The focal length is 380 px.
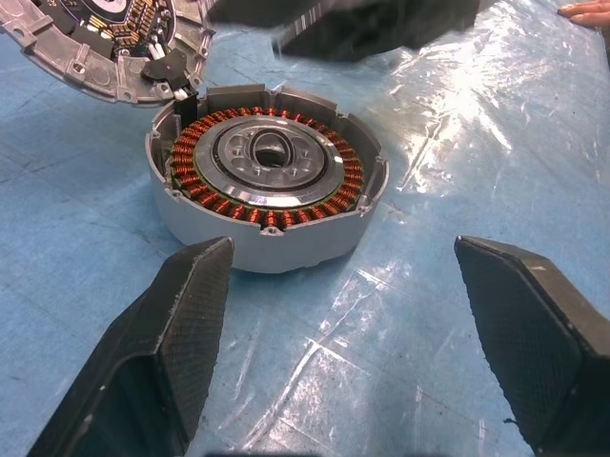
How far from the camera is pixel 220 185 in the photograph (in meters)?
0.133

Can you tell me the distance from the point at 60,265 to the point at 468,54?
1.208 feet

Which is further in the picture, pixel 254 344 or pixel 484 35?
pixel 484 35

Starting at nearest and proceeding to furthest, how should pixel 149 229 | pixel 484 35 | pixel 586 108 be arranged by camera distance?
1. pixel 149 229
2. pixel 586 108
3. pixel 484 35

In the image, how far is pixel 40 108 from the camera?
0.609 feet

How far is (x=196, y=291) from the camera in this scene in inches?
2.98

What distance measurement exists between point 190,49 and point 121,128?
0.056 meters

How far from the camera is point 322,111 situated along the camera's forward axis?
0.171 metres

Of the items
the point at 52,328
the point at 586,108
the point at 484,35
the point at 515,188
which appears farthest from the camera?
the point at 484,35

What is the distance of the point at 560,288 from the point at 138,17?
0.552 feet

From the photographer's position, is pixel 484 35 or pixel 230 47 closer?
pixel 230 47

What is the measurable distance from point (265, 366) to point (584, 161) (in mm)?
259

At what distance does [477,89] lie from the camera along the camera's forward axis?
300 mm

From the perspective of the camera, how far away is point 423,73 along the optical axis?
0.985ft

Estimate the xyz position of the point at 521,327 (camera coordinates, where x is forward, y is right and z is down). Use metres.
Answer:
(0.072, 0.042, 0.019)

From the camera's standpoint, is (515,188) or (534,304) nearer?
(534,304)

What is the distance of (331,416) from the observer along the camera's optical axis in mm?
117

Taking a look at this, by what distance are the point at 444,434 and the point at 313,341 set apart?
5.1 centimetres

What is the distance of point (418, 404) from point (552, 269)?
73 millimetres

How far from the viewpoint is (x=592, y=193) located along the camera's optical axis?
0.750ft

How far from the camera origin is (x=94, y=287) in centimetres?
12.8

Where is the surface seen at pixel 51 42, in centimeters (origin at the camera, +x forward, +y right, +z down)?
(12.0, -8.3, -6.1)

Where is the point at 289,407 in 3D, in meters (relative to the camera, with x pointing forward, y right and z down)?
(0.117, -0.005, 0.055)
